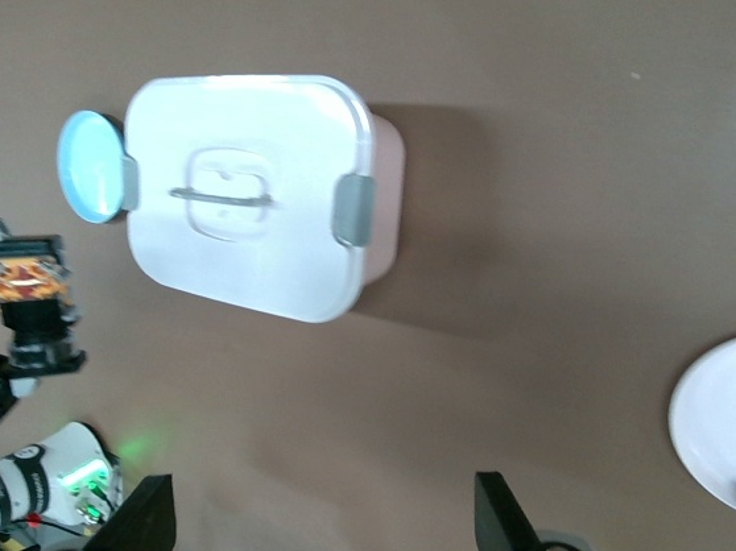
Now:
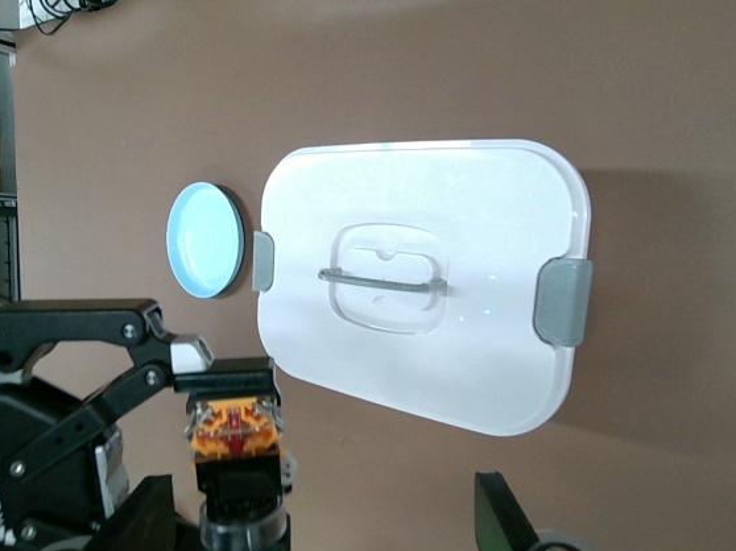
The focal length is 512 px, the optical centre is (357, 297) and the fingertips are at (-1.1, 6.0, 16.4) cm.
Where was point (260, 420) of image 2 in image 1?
[43, 274]
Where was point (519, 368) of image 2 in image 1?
[322, 265]
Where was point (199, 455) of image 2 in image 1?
out of view
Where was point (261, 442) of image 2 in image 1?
[45, 290]
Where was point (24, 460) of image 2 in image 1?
out of view
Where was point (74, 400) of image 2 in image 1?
out of view
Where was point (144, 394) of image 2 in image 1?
out of view
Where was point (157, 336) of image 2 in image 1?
out of view
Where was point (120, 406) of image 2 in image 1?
out of view
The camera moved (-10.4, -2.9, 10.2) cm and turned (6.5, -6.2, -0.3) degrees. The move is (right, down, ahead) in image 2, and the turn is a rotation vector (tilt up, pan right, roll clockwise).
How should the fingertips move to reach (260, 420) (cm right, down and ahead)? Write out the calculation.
Same point in image 1: (43, 274)
Lens distortion: small
Without the rotation = (43, 274) rotated by (-6.5, 6.2, 0.3) degrees = (114, 330)
Disparity in x = 114 - 260 = -146 px
Pixels from centre = 114 - 357 = -243 px
Depth = (focal length * move right - pixels from centre * move ahead) / disparity = (512 * (-10.4) - (-243) * 10.2) / (-146) = (-5324.8 - (-2478.6)) / (-146) = -2846.2 / (-146) = 19.5 cm
Right of the camera = (x - centre x) * depth / focal length = (260 - 357) * 19.5 / 512 = -3.7 cm
Down from the camera = (y - centre y) * depth / focal length = (420 - 297) * 19.5 / 512 = 4.7 cm
Offset = (right, down, depth) - fingertips = (-3.7, 4.7, 19.5) - (-1.1, 6.0, 16.4) = (-2.6, -1.3, 3.1) cm
Would closing now pinch that exact spot? no
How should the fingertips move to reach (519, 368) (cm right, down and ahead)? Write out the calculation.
Same point in image 1: (322, 265)
Lens distortion: small
Without the rotation = (322, 265) rotated by (-6.5, 6.2, 0.3) degrees = (378, 323)
Disparity in x = 378 - 519 = -141 px
Pixels from centre = 378 - 357 = 21 px
Depth = (focal length * move right - pixels from centre * move ahead) / disparity = (512 * (-10.4) - 21 * 10.2) / (-141) = (-5324.8 - 214.2) / (-141) = -5539 / (-141) = 39.3 cm
Right of the camera = (x - centre x) * depth / focal length = (519 - 357) * 39.3 / 512 = 12.4 cm
Down from the camera = (y - centre y) * depth / focal length = (368 - 297) * 39.3 / 512 = 5.4 cm
Offset = (right, down, depth) - fingertips = (12.4, 5.4, 39.3) - (-1.1, 6.0, 16.4) = (13.5, -0.6, 22.9) cm
Would closing now pinch that exact spot? no
